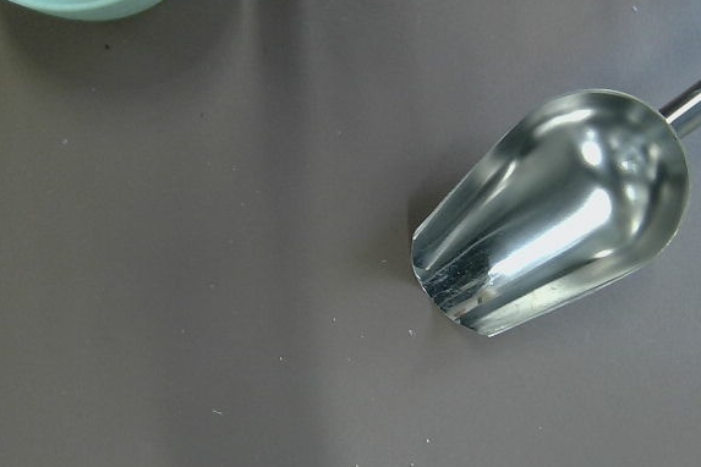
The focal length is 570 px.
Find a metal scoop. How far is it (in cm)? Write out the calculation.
Pixel: (574, 201)
Edges: (570, 94), (649, 260)
Size in pixels = sqrt((649 - 570)^2 + (260 - 94)^2) = 184 px
Real size: about 9.5 cm
Distance from the camera = focal length * real size / size in pixels = 570 * 9.5 / 184 = 29.4 cm
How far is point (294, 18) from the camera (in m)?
0.320
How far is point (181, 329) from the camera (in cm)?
32.1
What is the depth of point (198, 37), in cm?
32.0
